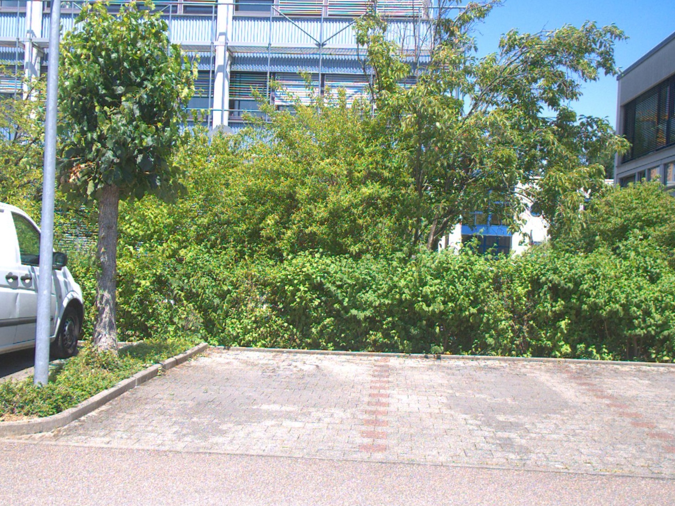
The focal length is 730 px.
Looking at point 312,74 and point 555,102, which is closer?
point 312,74

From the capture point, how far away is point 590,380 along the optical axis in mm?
8708

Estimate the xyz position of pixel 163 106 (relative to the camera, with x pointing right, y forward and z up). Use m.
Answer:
(-1.89, 7.94, 1.52)

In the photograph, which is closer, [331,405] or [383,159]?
[331,405]

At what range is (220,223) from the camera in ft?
44.0

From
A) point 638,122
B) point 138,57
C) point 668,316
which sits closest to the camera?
point 138,57

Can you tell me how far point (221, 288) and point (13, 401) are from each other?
5.12 meters

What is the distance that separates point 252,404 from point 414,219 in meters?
6.40

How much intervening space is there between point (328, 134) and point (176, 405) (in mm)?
6119

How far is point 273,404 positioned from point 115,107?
11.5ft

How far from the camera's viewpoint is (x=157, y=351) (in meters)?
8.58

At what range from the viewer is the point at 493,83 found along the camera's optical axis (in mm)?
12901

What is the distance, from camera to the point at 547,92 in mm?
13458

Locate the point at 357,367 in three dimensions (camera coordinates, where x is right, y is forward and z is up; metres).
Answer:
(0.25, 9.39, -1.39)

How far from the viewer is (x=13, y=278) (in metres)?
7.93

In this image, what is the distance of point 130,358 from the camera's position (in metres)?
8.45

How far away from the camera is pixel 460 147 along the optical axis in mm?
11138

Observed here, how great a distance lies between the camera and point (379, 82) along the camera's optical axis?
12861 millimetres

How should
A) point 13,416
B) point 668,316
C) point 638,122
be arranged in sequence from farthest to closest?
point 638,122 → point 668,316 → point 13,416

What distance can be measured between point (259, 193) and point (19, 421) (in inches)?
266

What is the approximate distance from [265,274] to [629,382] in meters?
5.10

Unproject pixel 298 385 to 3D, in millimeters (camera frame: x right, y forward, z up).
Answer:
(-426, 7938, -1364)

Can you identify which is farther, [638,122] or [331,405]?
[638,122]
